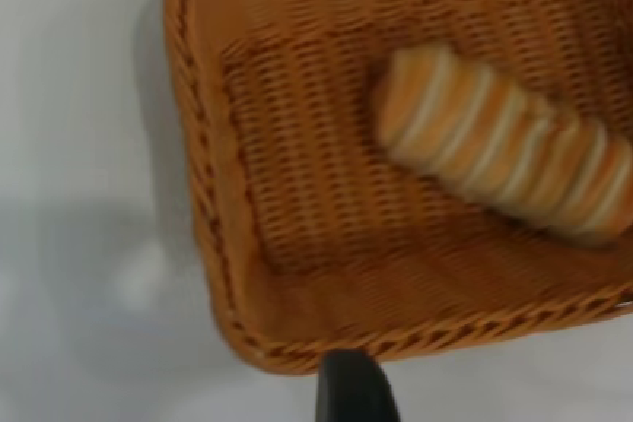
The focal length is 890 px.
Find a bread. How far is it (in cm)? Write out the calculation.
Position in the image: (502, 145)
Edges: (481, 204), (537, 93)
Span in pixels = √((537 − 481)² + (204 − 93)²) = 124 px
Physical span ≈ 6.2 cm
Distance from the camera = focal length × physical span ÷ span in pixels = 890 × 6.2 ÷ 124 = 44.5 cm
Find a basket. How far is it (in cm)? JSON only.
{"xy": [202, 171], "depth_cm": 39.8}
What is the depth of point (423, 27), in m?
0.497
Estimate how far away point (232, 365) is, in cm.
49.2
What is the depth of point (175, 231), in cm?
49.2
